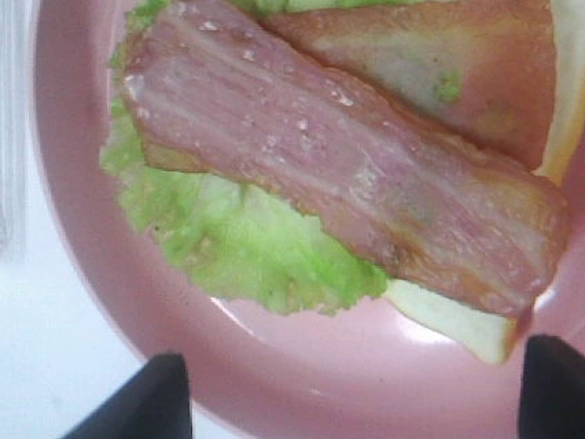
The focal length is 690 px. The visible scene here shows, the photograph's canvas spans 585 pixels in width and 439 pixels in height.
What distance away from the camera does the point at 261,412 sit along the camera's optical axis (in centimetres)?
22.8

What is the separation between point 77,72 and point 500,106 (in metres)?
0.140

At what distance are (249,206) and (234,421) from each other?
7.1cm

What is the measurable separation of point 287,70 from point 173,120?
0.136 feet

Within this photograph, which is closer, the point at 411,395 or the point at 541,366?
the point at 541,366

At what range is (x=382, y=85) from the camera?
0.580 ft

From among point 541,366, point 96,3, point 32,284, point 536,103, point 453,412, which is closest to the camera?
point 541,366

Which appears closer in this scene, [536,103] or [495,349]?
[536,103]

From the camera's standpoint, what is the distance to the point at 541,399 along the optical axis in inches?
4.14

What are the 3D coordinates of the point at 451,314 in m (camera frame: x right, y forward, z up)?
(0.045, 0.192, -0.027)

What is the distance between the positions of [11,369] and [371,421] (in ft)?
0.564

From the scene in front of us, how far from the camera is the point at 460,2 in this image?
16.3 centimetres

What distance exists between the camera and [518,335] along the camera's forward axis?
0.638 feet

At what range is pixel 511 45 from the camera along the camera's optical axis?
0.158 meters

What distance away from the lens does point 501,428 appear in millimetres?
191

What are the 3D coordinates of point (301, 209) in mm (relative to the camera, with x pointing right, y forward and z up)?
(3, 201, 3)

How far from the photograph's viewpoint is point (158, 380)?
0.346 ft

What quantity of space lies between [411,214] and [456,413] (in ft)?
0.222

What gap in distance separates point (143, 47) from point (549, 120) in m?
0.119

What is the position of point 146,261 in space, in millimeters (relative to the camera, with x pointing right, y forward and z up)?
(-50, 241, -14)

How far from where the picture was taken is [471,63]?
6.44 inches

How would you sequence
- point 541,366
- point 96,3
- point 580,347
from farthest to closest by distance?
point 96,3 → point 580,347 → point 541,366
